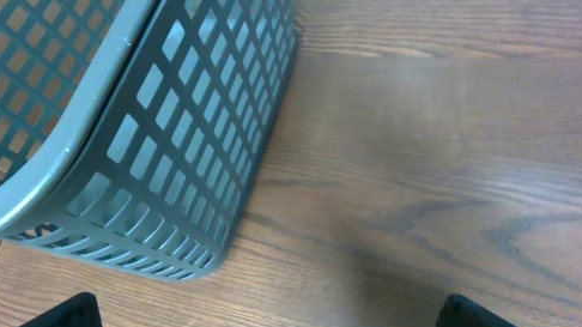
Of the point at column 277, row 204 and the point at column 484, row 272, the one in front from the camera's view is the point at column 484, row 272.
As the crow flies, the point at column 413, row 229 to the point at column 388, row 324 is 9.3 cm.
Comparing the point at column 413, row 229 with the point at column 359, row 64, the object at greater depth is the point at column 359, row 64.
